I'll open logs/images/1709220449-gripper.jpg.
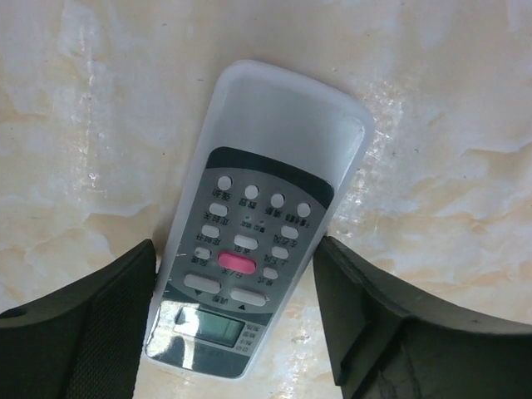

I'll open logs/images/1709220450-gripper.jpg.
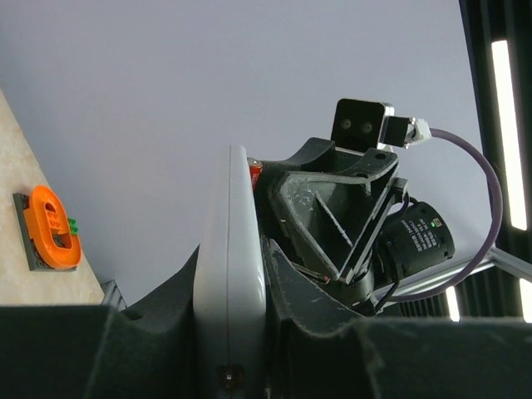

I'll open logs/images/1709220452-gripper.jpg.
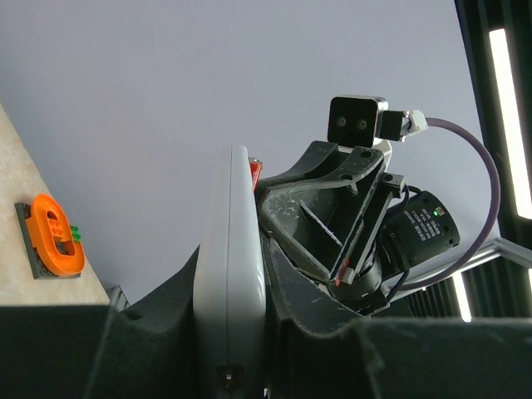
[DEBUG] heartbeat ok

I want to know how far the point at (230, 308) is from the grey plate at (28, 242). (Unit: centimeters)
Roughly 58.1 centimeters.

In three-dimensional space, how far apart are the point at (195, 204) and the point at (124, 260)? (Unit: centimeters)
Roughly 20.9 centimeters.

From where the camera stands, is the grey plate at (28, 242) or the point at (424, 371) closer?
The point at (424, 371).

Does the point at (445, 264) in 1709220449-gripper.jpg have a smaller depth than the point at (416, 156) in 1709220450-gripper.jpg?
Yes.

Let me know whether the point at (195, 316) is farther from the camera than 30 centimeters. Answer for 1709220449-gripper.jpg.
No.

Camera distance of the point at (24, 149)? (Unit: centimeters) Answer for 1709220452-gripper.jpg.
Roughly 64.3 centimeters.

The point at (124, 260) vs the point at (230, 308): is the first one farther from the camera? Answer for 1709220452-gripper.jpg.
Yes.

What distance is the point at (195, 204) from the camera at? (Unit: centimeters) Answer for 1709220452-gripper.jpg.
Roughly 80.5 centimeters.

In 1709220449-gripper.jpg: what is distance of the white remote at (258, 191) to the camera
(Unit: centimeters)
Roughly 12.3 centimeters.

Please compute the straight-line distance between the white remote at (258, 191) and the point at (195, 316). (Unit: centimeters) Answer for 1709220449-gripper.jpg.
Roughly 6.1 centimeters.

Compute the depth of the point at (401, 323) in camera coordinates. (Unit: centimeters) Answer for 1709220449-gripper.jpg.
Roughly 7.1 centimeters.

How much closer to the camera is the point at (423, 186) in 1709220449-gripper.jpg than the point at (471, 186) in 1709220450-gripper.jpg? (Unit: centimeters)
79.2 centimeters.

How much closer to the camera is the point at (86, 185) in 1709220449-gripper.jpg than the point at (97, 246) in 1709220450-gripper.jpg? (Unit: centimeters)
64.6 centimeters.

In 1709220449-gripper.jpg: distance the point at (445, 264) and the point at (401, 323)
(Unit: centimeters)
Roughly 10.3 centimeters.

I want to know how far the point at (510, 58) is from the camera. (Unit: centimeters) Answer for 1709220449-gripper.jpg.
Roughly 12.6 centimeters.

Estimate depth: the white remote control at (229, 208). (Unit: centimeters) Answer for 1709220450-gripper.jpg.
Roughly 12.1 centimeters.

